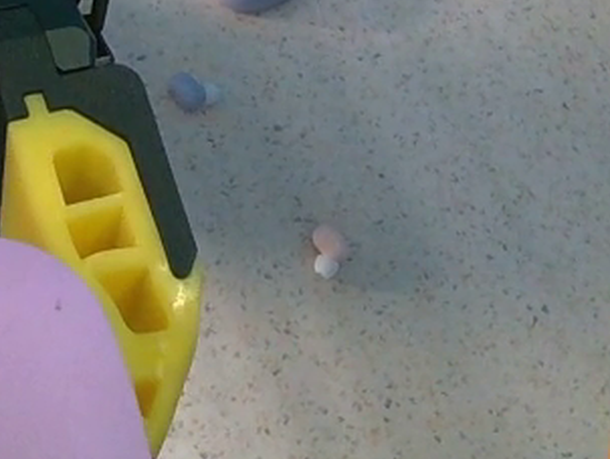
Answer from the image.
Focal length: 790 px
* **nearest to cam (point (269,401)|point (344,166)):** point (269,401)
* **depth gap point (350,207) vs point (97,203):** 0.304 m
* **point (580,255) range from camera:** 0.463 m
